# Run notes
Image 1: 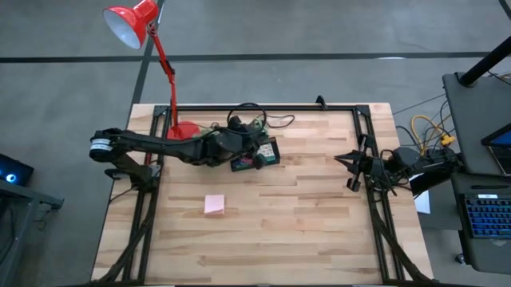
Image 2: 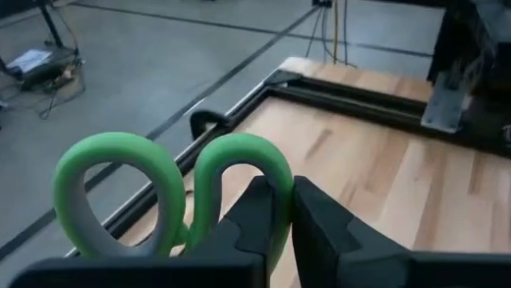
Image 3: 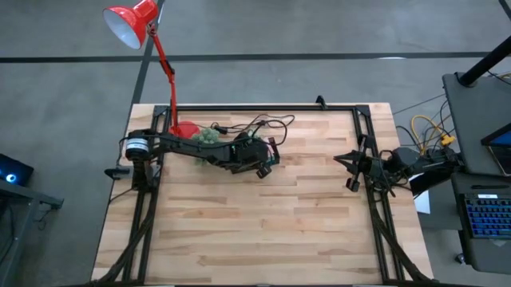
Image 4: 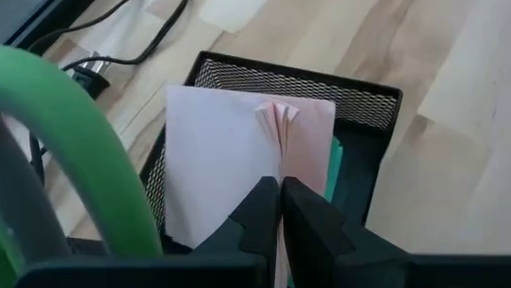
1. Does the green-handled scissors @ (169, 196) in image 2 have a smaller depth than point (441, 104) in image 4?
yep
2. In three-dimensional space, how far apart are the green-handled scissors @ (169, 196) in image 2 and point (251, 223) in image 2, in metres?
0.04 meters
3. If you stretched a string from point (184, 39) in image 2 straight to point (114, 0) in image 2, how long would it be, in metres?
2.03 meters
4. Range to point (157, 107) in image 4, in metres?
0.24 meters
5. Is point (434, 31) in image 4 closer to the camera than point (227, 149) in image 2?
nope
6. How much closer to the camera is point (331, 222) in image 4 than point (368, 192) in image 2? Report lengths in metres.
0.38 meters
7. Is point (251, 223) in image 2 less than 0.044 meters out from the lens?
nope
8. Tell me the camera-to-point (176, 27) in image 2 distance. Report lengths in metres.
3.34 meters
